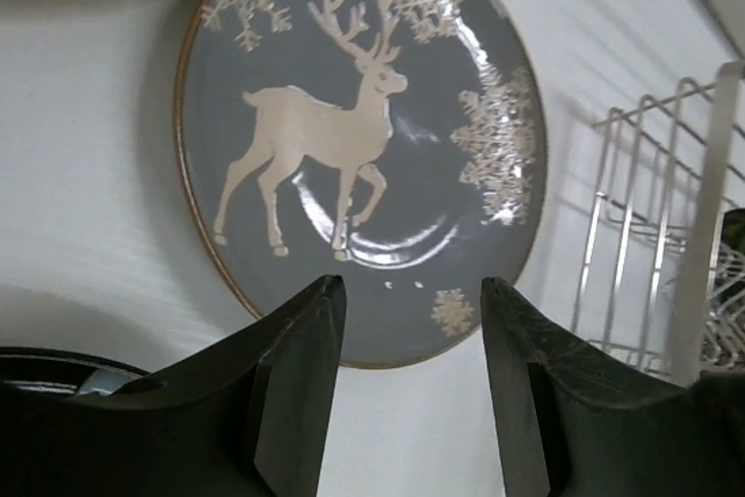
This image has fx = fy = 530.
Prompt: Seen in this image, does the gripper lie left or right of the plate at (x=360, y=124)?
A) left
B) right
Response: B)

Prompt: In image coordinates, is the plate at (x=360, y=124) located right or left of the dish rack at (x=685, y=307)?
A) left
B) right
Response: A)

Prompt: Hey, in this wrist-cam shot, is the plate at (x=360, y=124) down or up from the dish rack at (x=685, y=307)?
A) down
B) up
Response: B)

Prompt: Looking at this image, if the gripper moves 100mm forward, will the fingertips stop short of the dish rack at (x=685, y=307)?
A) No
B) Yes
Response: A)

